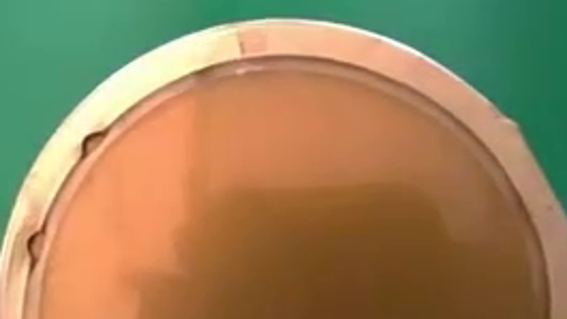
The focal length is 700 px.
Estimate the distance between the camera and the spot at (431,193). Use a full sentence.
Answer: Seen from the camera, the spot at (431,193) lies at a depth of 3.2 inches.
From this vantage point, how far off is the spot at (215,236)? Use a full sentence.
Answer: The depth of the spot at (215,236) is 3.1 inches.
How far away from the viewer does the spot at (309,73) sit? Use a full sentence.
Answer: In this image, the depth of the spot at (309,73) is roughly 3.2 inches.
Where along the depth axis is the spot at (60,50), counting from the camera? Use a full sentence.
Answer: The estimated depth of the spot at (60,50) from the camera is 8.3 inches.
